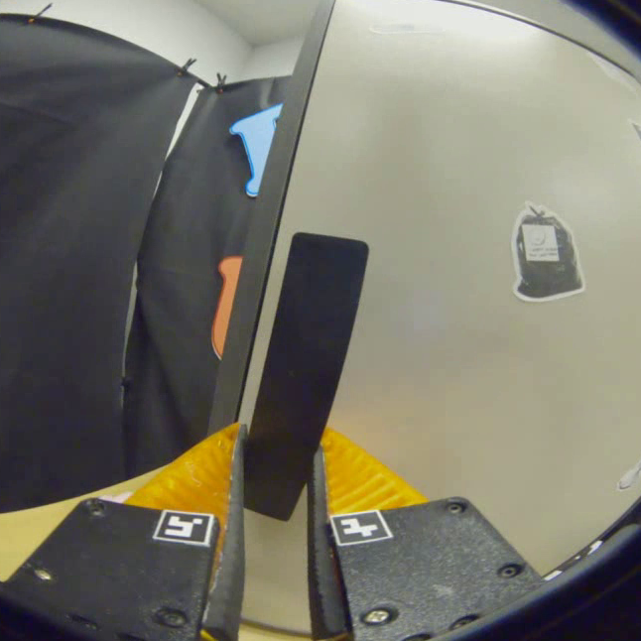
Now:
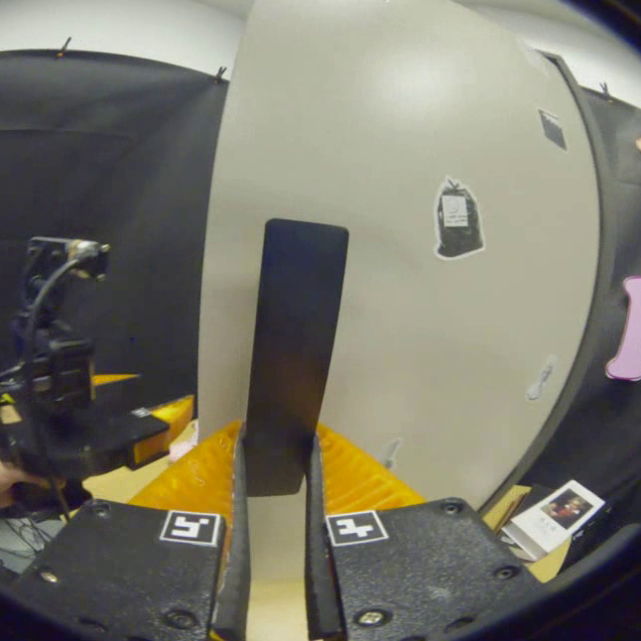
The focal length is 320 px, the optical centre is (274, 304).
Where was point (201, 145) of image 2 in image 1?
[146, 139]
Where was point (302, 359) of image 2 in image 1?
moved
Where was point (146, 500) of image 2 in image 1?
on the gripper
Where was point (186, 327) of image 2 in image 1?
[93, 359]
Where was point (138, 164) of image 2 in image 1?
[69, 149]
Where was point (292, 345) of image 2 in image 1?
moved
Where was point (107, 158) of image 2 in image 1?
[37, 138]
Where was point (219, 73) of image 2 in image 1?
[186, 65]
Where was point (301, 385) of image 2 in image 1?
moved
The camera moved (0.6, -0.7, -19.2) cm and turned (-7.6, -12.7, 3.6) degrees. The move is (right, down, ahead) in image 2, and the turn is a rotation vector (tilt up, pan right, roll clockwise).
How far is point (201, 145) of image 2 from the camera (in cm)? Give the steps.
In image 1: (146, 139)
Lens distortion: too large to triangulate
Estimated depth ≈ 89.0 cm
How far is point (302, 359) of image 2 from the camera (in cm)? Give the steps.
In image 1: it moved, so can't triangulate
Estimated depth ≈ 11.7 cm
